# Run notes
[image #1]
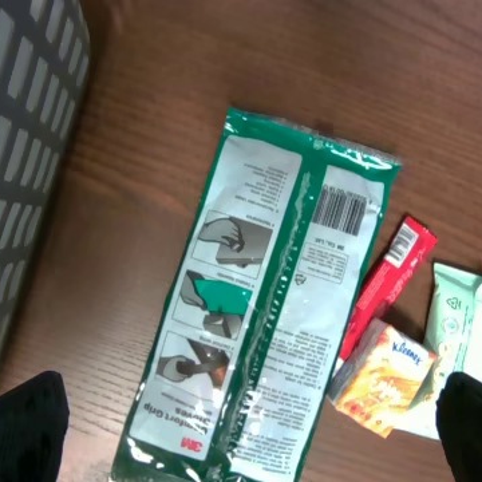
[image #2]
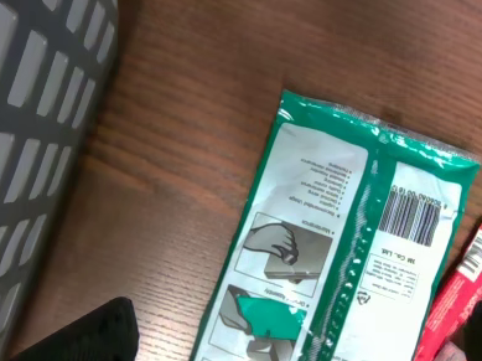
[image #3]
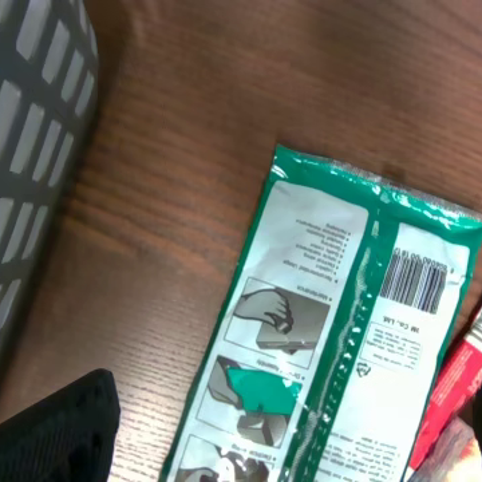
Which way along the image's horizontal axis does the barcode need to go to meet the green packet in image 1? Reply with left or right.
left
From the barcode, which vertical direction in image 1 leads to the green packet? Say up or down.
down
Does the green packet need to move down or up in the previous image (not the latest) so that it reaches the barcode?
up
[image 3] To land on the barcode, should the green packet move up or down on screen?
up
